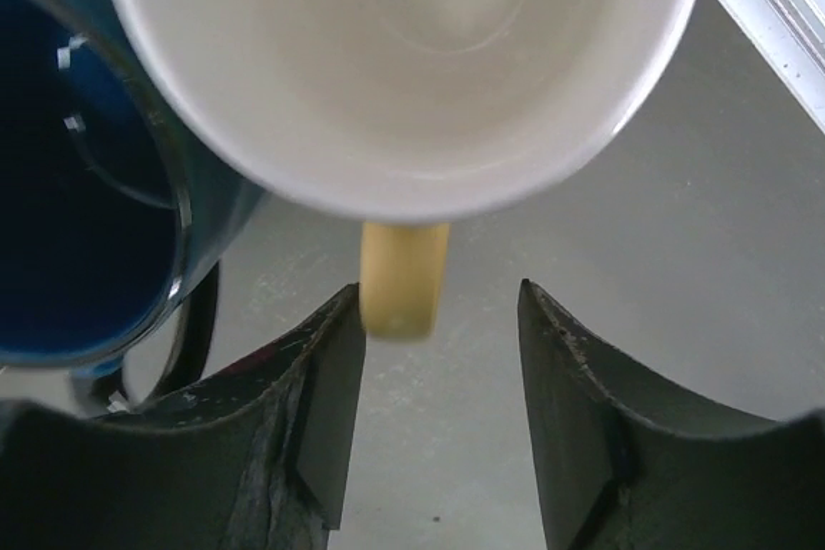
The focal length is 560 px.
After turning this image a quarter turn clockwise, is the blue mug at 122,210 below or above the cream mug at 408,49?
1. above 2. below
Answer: 1
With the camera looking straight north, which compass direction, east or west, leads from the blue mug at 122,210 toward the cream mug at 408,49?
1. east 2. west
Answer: 1
